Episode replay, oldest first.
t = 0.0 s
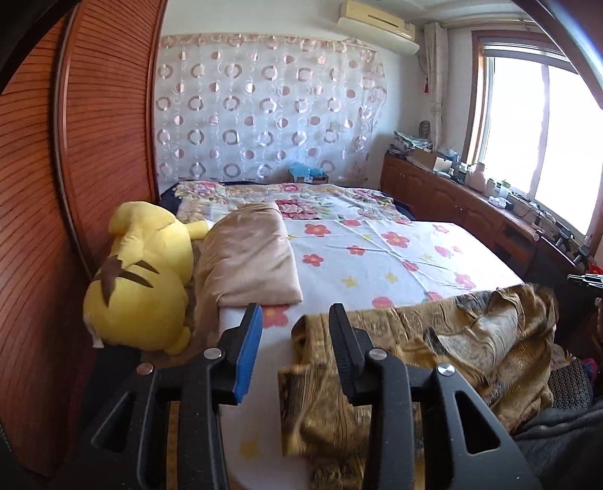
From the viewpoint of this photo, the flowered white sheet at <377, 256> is 40.7 cm away.
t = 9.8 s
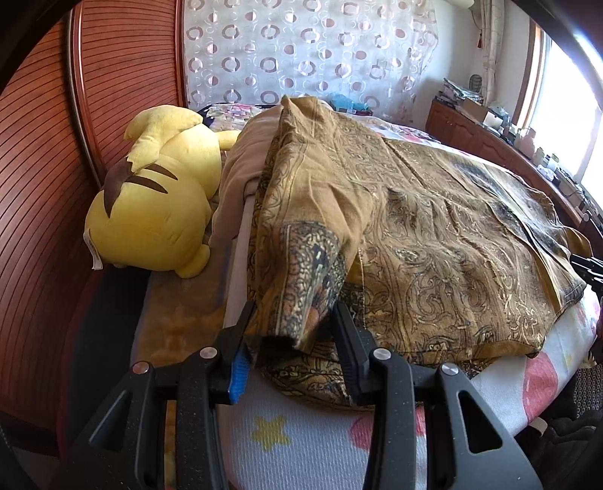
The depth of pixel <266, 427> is 8.9 cm.
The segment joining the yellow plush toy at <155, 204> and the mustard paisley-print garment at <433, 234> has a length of 37.3 cm.
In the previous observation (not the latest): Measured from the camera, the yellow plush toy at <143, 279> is 39.7 cm away.
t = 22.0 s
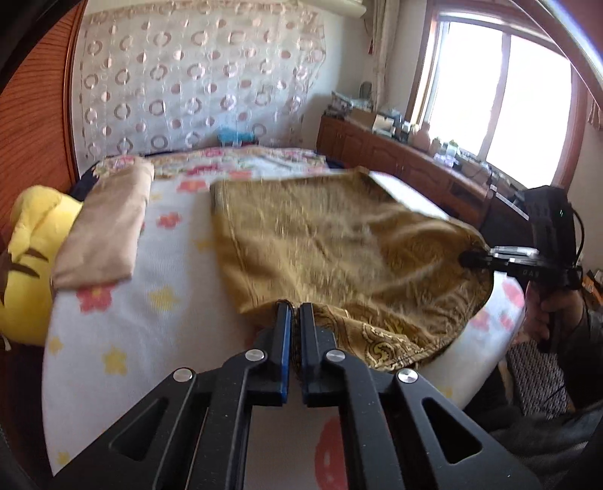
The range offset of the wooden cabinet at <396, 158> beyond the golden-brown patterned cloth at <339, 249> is 119.5 cm.
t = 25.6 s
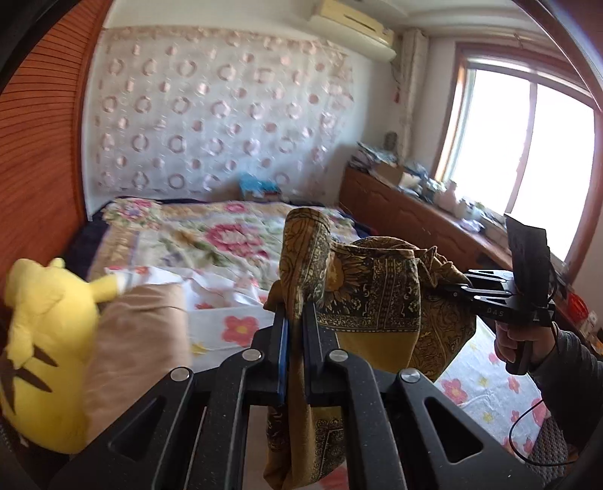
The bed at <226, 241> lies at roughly 94.6 cm from the camera.
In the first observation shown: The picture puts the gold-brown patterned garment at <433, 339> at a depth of 23.2 cm.
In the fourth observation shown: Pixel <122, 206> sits 91.4 cm from the camera.
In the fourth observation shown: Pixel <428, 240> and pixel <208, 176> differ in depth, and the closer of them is pixel <428, 240>.
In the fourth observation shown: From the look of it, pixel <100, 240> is 66.4 cm from the camera.
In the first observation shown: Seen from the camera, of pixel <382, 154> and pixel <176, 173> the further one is pixel <382, 154>.
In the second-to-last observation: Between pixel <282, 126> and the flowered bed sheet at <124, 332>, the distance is 221.3 cm.
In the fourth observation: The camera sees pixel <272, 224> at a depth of 116.4 cm.
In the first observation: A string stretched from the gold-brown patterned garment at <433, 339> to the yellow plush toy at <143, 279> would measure 50.4 cm.
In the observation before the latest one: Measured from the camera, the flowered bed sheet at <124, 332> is 14.6 cm away.
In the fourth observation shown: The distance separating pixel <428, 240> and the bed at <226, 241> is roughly 127.8 cm.
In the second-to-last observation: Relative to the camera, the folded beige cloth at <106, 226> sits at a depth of 20.6 cm.
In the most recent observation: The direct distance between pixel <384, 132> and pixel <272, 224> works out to 181.2 cm.
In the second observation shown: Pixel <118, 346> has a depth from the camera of 30.7 cm.
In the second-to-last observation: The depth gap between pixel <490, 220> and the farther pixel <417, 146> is 82.9 cm.
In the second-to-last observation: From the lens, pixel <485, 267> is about 18.1 cm away.
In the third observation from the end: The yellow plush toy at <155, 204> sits 31.3 cm from the camera.
